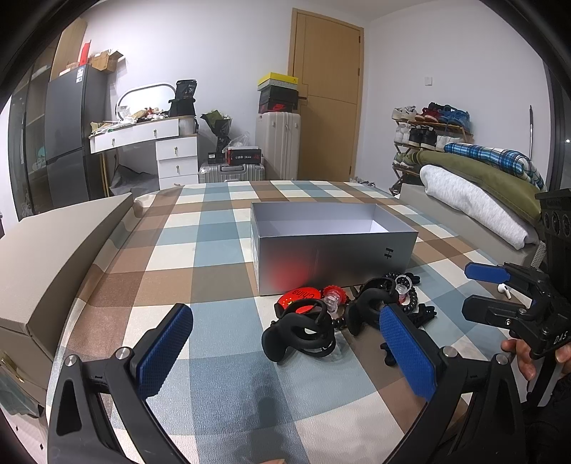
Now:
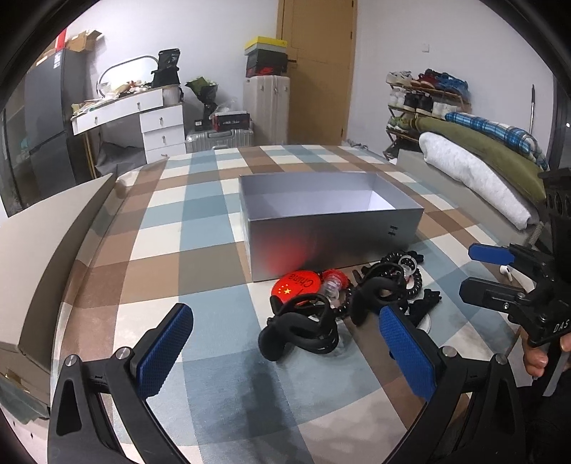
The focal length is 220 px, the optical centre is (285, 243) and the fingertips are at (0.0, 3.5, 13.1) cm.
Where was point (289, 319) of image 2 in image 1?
[291, 319]
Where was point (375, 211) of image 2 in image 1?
[372, 234]
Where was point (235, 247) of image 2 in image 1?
[244, 266]
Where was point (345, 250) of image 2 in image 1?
[345, 271]
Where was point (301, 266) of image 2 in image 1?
[303, 284]
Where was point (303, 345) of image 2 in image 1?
[303, 347]
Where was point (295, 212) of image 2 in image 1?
[300, 232]
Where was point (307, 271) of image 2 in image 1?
[309, 288]
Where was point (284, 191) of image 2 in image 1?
[291, 219]
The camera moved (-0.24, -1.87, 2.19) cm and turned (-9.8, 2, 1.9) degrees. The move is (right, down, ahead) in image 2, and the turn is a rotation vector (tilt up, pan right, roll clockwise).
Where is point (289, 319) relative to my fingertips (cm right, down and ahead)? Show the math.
Match in image 1: (291, 319)
Lens distortion: small
Without the rotation = (291, 319) rotated by (9.8, -2, -1.9) degrees = (285, 279)
Disparity in y = 279 - 319 = -40 px
Pixels from centre = 279 - 243 = 36 px
Depth = (focal length * move down - pixels from centre * move ahead) / disparity = (220 * (-1.87) - 36 * 2.19) / (-40) = (-411.4 - 78.84) / (-40) = -490.24 / (-40) = 12.3 cm
Right of the camera ~ 0.3 cm
Down from the camera ~ 4.4 cm
Offset = (right, down, depth) - fingertips = (0.3, 4.4, 12.3) - (0.0, 3.5, 13.1) = (0.3, 0.9, -0.8) cm
Is that point where the fingertips would close? yes
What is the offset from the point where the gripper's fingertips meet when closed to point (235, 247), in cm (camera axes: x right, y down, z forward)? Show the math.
Match in image 1: (244, 266)
Lens distortion: small
Without the rotation = (244, 266) rotated by (9.8, -2, -1.9) degrees = (236, 230)
Disparity in y = 230 - 247 = -17 px
Pixels from centre = 230 - 243 = -13 px
Depth = (focal length * move down - pixels from centre * move ahead) / disparity = (220 * (-1.87) - (-13) * 2.19) / (-17) = (-411.4 - (-28.47)) / (-17) = -382.93 / (-17) = 22.5 cm
Right of the camera = (x - centre x) * depth / focal length = (235 - 285) * 22.5 / 220 = -5.1 cm
Down from the camera = (y - centre y) * depth / focal length = (247 - 243) * 22.5 / 220 = 0.4 cm
Offset = (right, down, depth) - fingertips = (-5.1, 0.4, 22.5) - (0.0, 3.5, 13.1) = (-5.1, -3.1, 9.4) cm
Is that point where the fingertips would close? no
